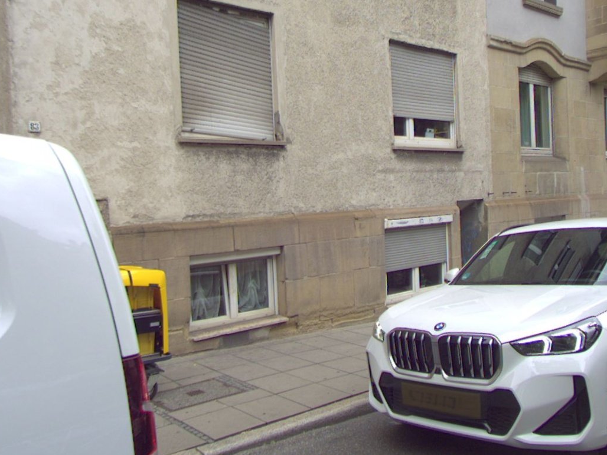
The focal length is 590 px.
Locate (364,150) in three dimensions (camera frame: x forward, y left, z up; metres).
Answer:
(8.93, -0.94, 1.13)

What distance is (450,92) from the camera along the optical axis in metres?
10.5

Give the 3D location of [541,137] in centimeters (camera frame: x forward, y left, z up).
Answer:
(1339, -537, 195)

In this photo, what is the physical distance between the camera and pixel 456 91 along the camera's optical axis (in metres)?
10.6

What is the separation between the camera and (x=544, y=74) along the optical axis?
13.2 m

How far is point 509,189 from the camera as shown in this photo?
11.7 meters

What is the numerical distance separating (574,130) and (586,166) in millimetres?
1006

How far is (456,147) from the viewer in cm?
1046

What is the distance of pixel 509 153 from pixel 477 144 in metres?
1.12

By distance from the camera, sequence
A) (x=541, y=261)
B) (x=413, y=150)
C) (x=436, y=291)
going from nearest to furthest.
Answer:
1. (x=436, y=291)
2. (x=541, y=261)
3. (x=413, y=150)

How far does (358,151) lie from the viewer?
29.0 feet

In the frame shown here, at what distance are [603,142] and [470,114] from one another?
18.8 feet

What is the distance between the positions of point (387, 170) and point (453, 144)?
2010 millimetres

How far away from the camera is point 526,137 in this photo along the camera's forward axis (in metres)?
13.0

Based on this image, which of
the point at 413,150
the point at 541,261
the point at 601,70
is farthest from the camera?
the point at 601,70

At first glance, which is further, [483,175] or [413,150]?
[483,175]

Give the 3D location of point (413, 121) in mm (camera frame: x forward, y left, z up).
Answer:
(9864, -1847, 1701)

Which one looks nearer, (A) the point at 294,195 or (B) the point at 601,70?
(A) the point at 294,195

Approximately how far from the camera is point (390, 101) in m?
9.32

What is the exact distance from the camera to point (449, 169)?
10.3 metres

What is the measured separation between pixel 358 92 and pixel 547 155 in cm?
603

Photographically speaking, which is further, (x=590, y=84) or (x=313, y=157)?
(x=590, y=84)

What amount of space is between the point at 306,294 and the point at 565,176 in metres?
8.08
